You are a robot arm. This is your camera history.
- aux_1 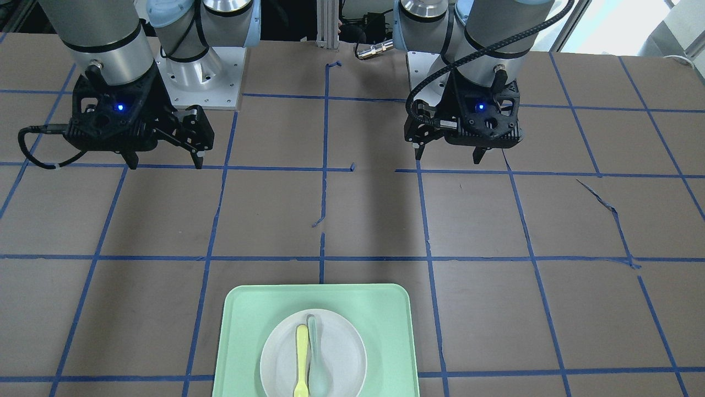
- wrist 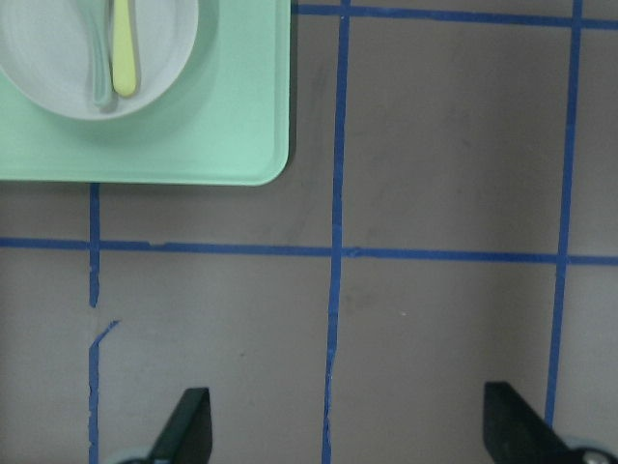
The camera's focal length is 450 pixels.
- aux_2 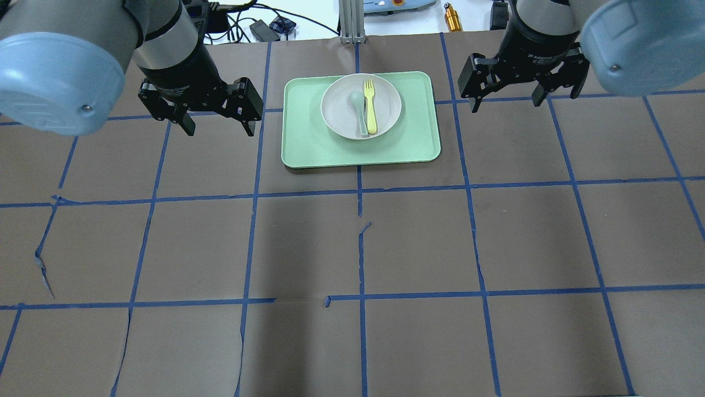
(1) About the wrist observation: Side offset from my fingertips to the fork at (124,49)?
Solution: Left: 194 mm
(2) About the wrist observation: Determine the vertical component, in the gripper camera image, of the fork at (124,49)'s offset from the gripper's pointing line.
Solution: Up: 205 mm
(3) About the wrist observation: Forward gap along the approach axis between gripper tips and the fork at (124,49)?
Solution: Around 290 mm
